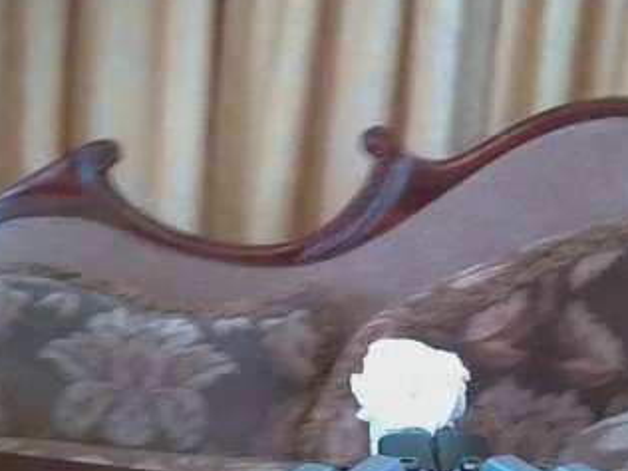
Okay, pixel (46, 78) versus pixel (221, 412): which one's closer to the camera?
pixel (221, 412)
Estimate the distance from the camera to pixel (161, 360). (in m)
1.36
From the camera, how far is pixel (124, 22)? (in m)
2.13
Between pixel (301, 316) and pixel (281, 156), what's closest to the camera?
pixel (301, 316)
Range to pixel (6, 140)? (in m)
2.22
how far away is pixel (161, 360) from pixel (221, 412)
(in m)
0.14
